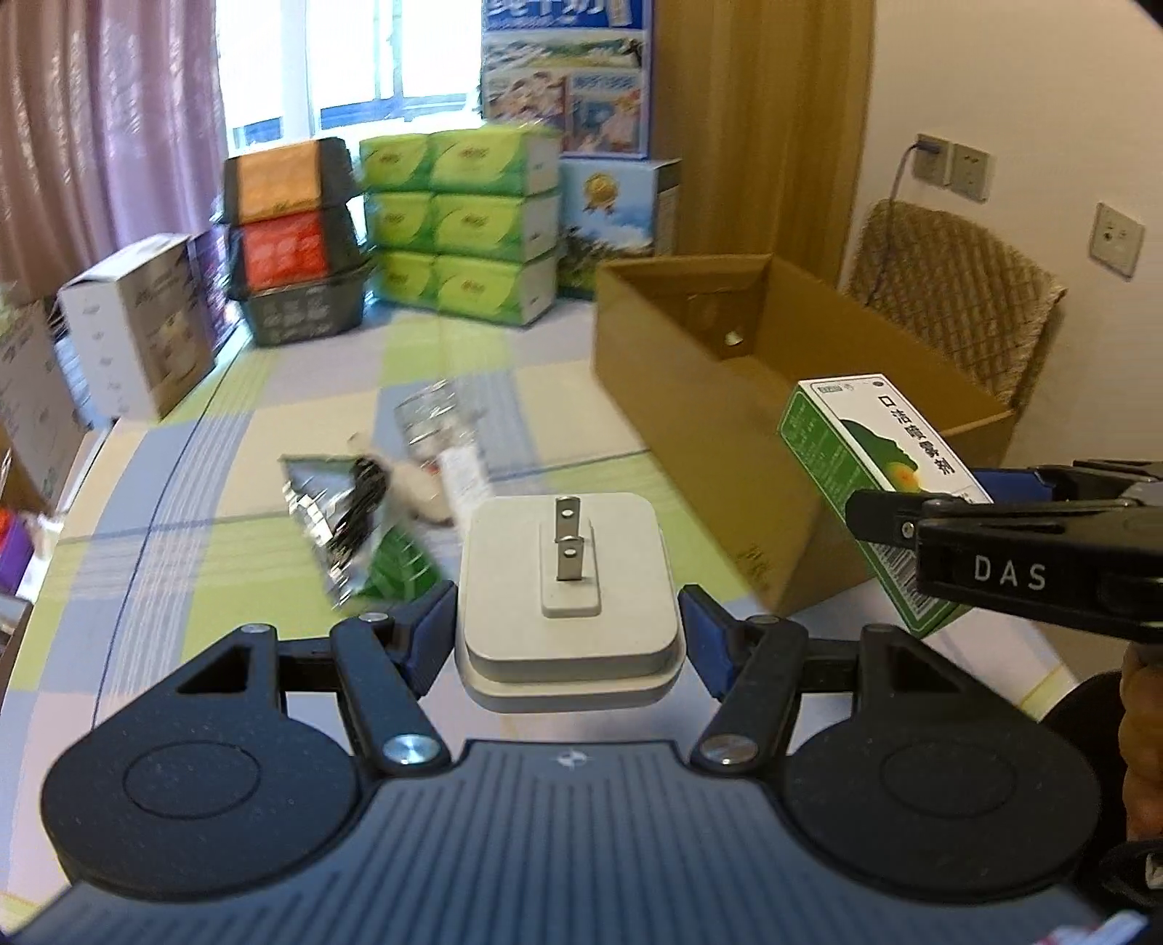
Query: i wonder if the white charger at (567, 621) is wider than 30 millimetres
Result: Yes.
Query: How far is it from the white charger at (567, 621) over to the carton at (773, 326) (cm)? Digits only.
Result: 54.0
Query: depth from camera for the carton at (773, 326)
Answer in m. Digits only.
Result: 0.577
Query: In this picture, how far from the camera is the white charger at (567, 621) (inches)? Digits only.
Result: 5.0
